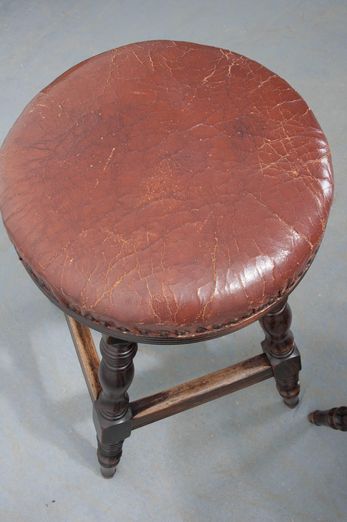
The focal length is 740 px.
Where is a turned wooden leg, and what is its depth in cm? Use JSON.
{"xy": [114, 401], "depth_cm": 94.9}
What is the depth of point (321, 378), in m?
1.147
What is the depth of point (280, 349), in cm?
101.0
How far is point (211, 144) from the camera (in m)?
0.815
